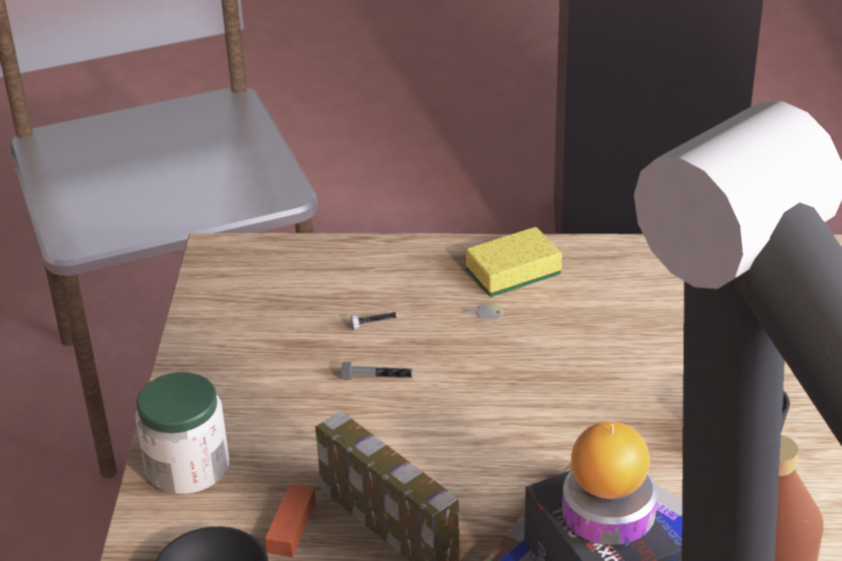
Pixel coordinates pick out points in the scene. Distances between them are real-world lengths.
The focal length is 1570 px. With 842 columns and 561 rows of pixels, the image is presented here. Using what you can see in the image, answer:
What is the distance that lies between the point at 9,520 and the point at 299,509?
1.169m

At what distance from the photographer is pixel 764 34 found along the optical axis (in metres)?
3.833

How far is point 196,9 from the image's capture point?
2667 mm

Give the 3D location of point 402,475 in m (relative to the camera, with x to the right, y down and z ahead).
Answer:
(-0.018, 0.189, 1.522)

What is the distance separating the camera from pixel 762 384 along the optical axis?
97.5 cm

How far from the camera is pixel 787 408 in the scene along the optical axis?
1594mm

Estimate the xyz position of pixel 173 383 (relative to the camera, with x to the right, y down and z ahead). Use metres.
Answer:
(-0.256, 0.107, 1.623)

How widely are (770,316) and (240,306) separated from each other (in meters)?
1.069

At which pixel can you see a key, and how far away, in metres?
[488,312], 1.859 metres

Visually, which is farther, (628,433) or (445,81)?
(445,81)

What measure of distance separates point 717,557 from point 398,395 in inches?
28.81

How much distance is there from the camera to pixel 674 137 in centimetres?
273.6

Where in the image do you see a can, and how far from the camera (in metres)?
(609, 513), 1.400 metres

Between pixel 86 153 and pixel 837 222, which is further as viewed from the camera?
pixel 837 222

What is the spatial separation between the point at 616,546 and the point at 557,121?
1.779 m

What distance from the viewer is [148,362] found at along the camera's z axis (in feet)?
9.552

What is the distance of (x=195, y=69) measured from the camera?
3774mm

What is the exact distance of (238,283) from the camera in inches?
75.69

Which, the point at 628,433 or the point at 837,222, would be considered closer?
the point at 628,433
